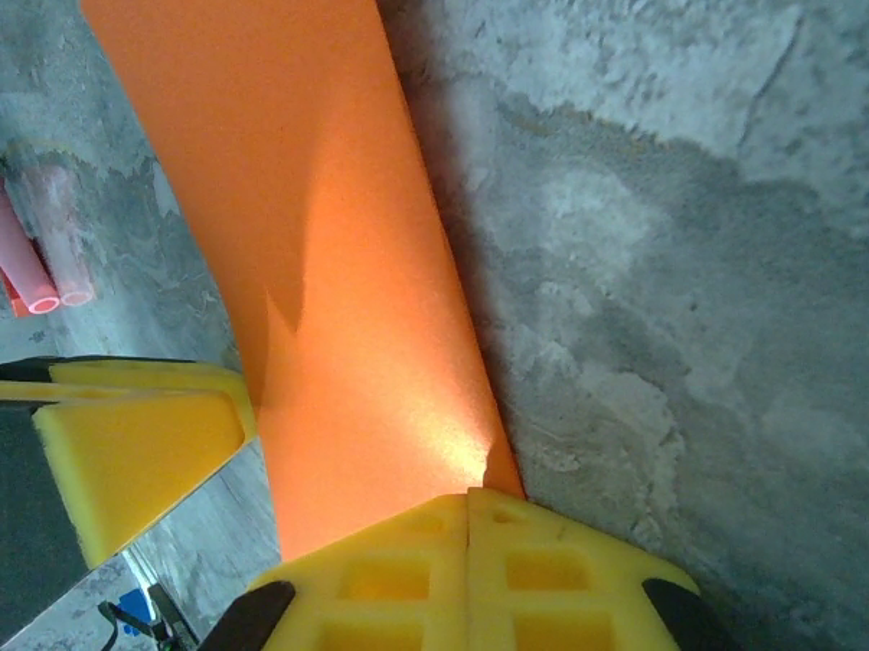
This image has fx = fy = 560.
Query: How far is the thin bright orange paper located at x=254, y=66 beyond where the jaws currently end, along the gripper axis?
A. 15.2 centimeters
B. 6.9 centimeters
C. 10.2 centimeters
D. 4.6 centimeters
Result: D
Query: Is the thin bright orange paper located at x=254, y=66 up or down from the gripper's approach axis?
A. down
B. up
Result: B
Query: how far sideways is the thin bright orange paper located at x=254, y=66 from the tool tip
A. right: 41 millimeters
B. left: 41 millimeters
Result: B
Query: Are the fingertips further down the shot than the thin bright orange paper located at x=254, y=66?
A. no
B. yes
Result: B
